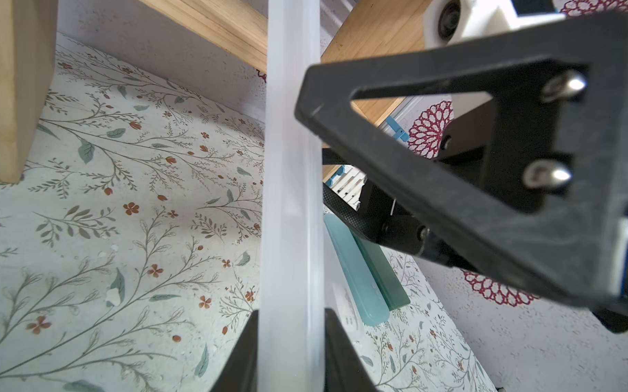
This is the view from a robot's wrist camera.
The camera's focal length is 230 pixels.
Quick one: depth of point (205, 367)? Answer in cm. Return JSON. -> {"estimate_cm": 22}
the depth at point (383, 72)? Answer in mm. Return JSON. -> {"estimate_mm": 63}
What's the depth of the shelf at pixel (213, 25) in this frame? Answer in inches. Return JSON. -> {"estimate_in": 7}
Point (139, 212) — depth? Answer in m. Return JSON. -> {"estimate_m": 0.26}
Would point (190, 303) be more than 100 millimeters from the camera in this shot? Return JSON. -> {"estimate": true}
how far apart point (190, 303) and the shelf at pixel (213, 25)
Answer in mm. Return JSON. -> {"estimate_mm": 252}
